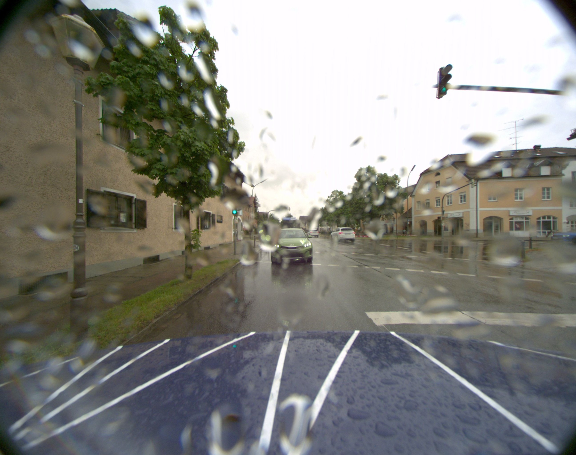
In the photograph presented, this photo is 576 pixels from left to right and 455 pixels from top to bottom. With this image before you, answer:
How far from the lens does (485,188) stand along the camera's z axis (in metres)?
27.3

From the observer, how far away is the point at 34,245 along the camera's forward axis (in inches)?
189

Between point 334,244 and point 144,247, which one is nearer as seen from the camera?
point 144,247

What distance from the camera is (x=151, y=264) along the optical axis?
8.57 m

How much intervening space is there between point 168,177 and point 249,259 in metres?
7.20

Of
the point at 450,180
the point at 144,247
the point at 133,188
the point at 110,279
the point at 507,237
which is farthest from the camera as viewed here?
the point at 450,180

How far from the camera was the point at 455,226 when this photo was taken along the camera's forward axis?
107 feet

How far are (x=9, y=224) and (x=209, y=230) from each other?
10143mm

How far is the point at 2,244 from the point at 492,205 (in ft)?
133

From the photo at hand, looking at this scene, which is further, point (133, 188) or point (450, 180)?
point (450, 180)

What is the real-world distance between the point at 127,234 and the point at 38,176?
9.43 ft

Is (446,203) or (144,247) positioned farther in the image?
(446,203)

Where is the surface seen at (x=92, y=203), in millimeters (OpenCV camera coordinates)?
(-5886, -776, 6051)

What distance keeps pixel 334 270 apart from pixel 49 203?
847cm

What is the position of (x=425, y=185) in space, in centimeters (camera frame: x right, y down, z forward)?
(2477, -803, 3685)

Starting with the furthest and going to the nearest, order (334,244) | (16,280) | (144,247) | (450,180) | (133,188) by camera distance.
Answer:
1. (450,180)
2. (334,244)
3. (144,247)
4. (133,188)
5. (16,280)

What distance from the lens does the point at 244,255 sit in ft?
39.3

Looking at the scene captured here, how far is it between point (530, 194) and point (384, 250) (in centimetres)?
2875

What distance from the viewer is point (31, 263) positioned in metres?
4.74

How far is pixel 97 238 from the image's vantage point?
627cm

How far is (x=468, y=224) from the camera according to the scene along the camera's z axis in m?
28.5

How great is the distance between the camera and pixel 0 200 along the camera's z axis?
424cm

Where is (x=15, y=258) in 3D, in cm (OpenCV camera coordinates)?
(-604, 64, 446)
